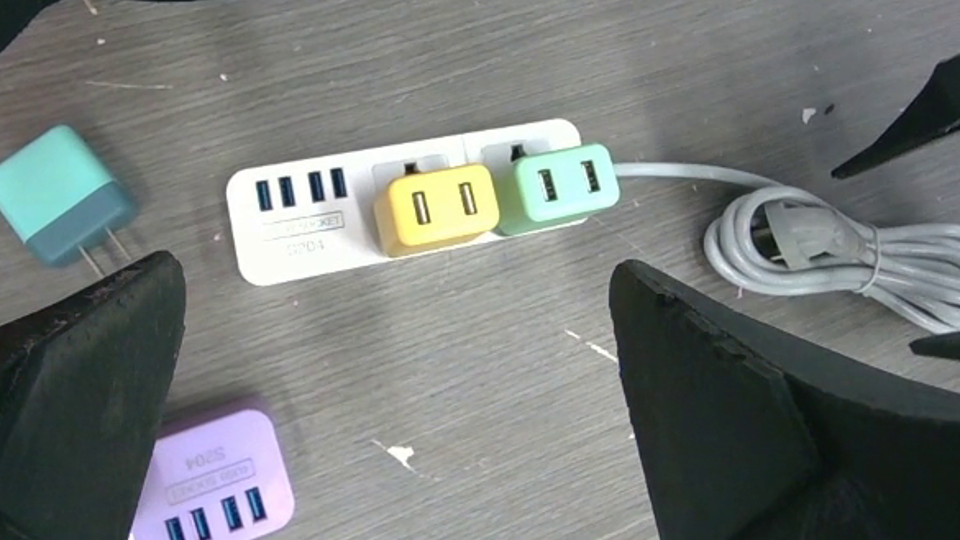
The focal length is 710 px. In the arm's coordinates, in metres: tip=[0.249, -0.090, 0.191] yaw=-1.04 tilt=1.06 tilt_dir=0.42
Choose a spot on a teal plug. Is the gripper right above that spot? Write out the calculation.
Teal plug: pixel (558, 186)
Going straight down, the gripper lands at: (326, 292)
Gap right in the image: about 0.081 m
Gap up in the image: about 0.037 m
Image right, in the arm's axes = (cos(yaw), sin(yaw)) = (cos(-1.04), sin(-1.04)) = (0.506, -0.862)
Image up, in the arm's axes = (-sin(yaw), cos(yaw)) = (0.862, 0.506)
Move = gap right * image right + gap up * image up = 0.081 * (0.506, -0.862) + 0.037 * (0.862, 0.506) = (0.073, -0.051) m
Goal = tip + move = (0.249, -0.090) + (0.073, -0.051) = (0.322, -0.141) m
Distance to move = sqrt(0.073^2 + (-0.051)^2) = 0.089 m
Lined up (within 0.02 m)? 0.089 >= 0.02, so no
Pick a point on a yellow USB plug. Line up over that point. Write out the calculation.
Yellow USB plug: pixel (438, 204)
Going straight down, the gripper lands at: (326, 292)
Gap right in the image: about 0.035 m
Gap up in the image: about 0.029 m
Image right, in the arm's axes = (cos(yaw), sin(yaw)) = (cos(-1.04), sin(-1.04)) = (0.506, -0.862)
Image up, in the arm's axes = (-sin(yaw), cos(yaw)) = (0.862, 0.506)
Move = gap right * image right + gap up * image up = 0.035 * (0.506, -0.862) + 0.029 * (0.862, 0.506) = (0.043, -0.015) m
Goal = tip + move = (0.249, -0.090) + (0.043, -0.015) = (0.292, -0.105) m
Distance to move = sqrt(0.043^2 + (-0.015)^2) = 0.046 m
Lined up already (within 0.02 m)? 0.046 >= 0.02, so no
